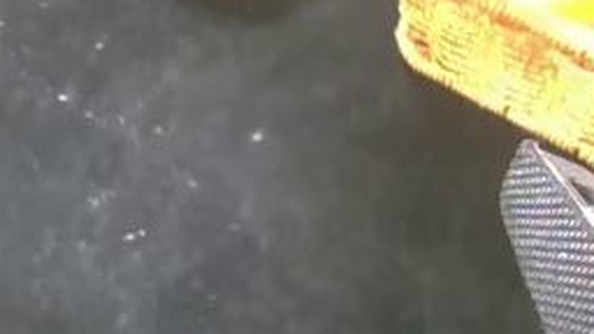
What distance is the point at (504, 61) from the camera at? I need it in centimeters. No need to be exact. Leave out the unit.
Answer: 31
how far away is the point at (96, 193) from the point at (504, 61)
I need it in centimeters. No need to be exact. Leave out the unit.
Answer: 19
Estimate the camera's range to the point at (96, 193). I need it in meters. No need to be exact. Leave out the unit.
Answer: 0.36
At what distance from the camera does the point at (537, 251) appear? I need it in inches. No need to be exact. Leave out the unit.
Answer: 5
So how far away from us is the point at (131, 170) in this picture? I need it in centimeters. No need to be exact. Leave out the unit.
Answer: 36
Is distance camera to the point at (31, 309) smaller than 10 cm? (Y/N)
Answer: N
